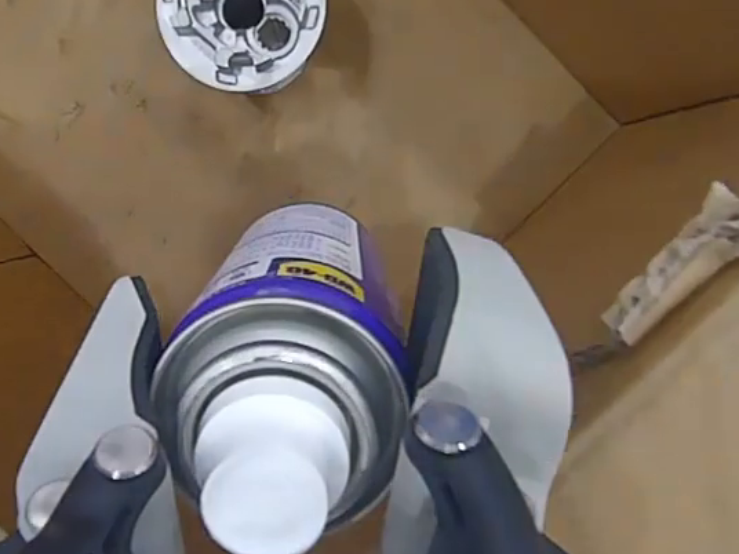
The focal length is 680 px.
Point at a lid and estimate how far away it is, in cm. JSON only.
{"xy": [273, 443], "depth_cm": 8.6}
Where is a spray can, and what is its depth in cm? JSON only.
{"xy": [279, 382], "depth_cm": 9.4}
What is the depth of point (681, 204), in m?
0.17
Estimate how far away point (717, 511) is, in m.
0.13
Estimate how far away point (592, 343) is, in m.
0.15
